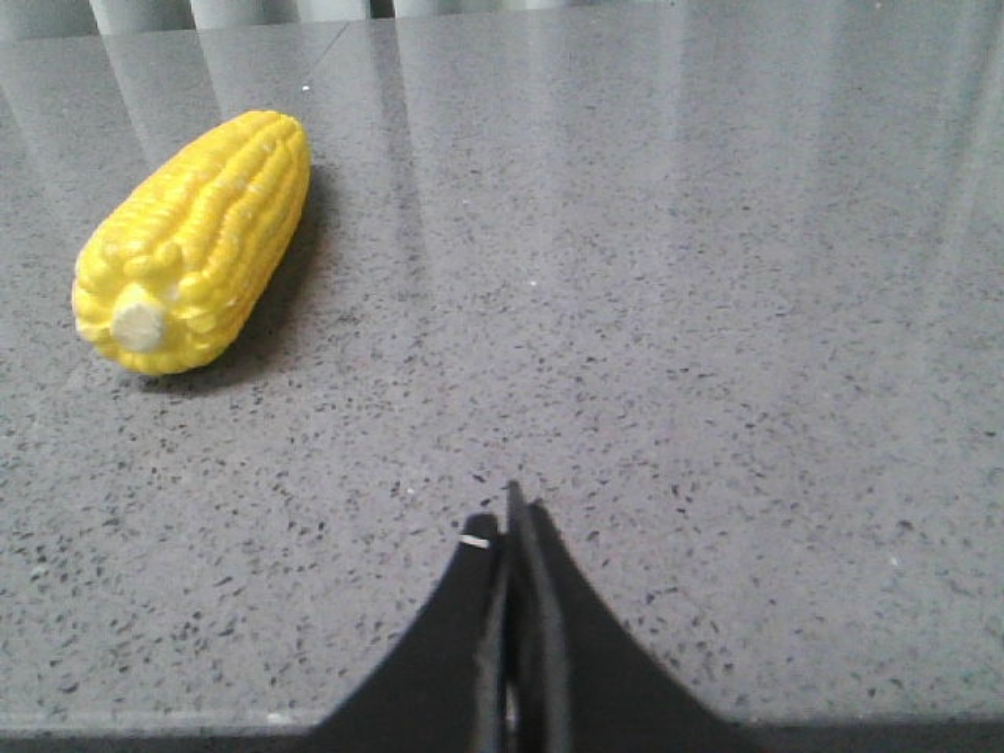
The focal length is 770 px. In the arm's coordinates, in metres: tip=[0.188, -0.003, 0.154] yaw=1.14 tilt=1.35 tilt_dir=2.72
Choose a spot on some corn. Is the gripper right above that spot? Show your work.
Corn: pixel (176, 267)
Where the gripper would land: (538, 738)
Error right in the picture ≈ -0.092 m
Error up in the picture ≈ 0.114 m
Picture right, in the arm's axes = (cos(yaw), sin(yaw)) = (cos(1.14), sin(1.14)) = (0.418, 0.909)
Picture up, in the arm's axes = (-sin(yaw), cos(yaw)) = (-0.909, 0.418)
Move = error right × picture right + error up × picture up = -0.092 × (0.418, 0.909) + 0.114 × (-0.909, 0.418) = (-0.142, -0.036) m
New position = tip + move = (0.188, -0.003) + (-0.142, -0.036) = (0.046, -0.039) m
Length of the move = √((-0.142)² + (-0.036)²) = 0.146 m
Lined up (within 0.02 m)? 0.146 ≥ 0.02, so no
